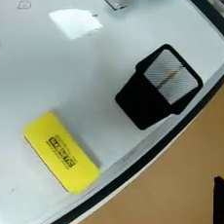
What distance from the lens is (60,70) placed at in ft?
1.04

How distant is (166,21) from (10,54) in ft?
1.14

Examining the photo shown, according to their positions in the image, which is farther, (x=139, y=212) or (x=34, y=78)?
(x=139, y=212)

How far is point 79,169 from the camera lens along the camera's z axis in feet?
0.82

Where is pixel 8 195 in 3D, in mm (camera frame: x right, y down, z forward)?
(-136, 116, 234)

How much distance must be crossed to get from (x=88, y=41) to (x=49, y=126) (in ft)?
0.58

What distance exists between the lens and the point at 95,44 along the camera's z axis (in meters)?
0.35

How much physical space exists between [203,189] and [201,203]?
95 millimetres

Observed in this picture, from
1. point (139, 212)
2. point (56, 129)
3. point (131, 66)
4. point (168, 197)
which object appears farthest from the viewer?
point (168, 197)

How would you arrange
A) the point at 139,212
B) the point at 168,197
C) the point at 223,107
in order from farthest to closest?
1. the point at 223,107
2. the point at 168,197
3. the point at 139,212

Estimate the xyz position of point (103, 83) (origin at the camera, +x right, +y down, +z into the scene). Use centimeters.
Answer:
(-1.3, -4.7, 33.1)

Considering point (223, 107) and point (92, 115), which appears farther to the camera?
point (223, 107)

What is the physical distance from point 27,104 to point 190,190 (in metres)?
1.21

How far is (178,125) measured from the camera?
1.161ft

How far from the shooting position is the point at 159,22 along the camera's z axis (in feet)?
1.40

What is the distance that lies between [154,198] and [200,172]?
375mm

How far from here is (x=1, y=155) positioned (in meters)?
0.25

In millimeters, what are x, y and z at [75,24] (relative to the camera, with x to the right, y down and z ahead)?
(-67, -162, 355)

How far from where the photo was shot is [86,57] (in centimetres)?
33.7

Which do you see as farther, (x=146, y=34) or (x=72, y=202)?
(x=146, y=34)

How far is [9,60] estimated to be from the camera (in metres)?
0.29

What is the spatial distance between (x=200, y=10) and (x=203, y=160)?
3.479 feet

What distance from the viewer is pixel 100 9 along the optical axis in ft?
1.27
